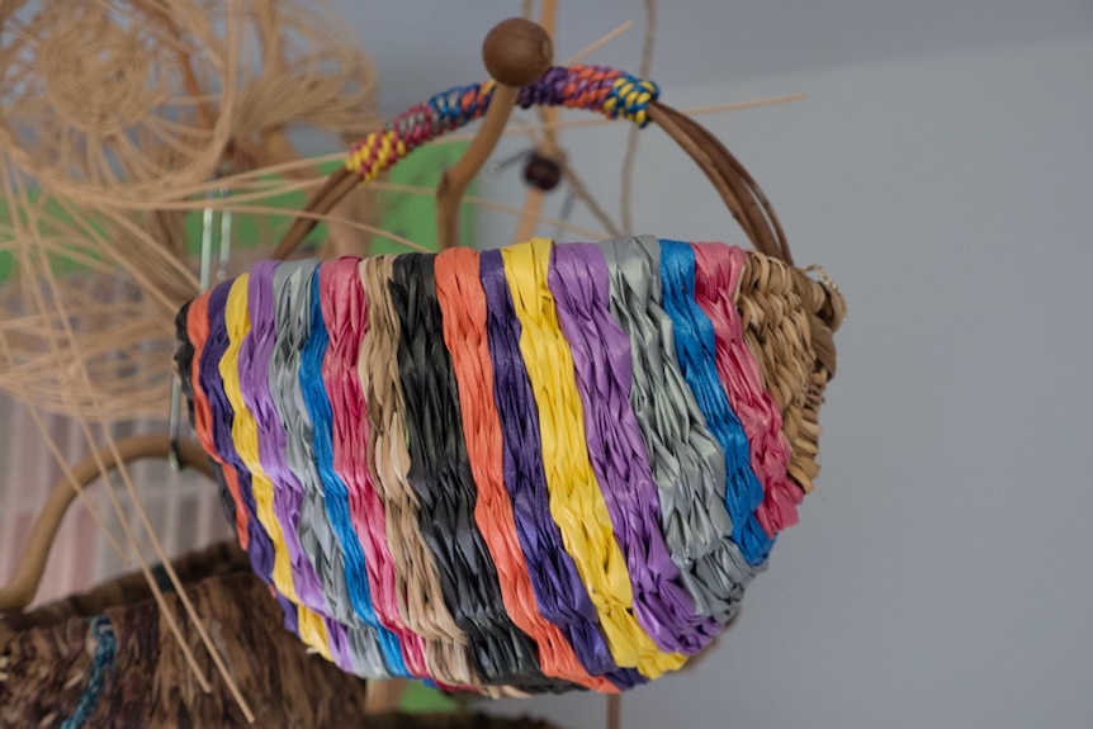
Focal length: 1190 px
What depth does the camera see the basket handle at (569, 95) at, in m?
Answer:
~0.541 m.
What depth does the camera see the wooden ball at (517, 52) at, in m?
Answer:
~0.478 m.
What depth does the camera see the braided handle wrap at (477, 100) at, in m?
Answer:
~0.546 m.
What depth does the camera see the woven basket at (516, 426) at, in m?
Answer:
~0.445 m.
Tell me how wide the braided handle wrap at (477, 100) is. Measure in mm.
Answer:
~15 mm.
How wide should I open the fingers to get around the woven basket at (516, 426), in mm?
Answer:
~237 mm.
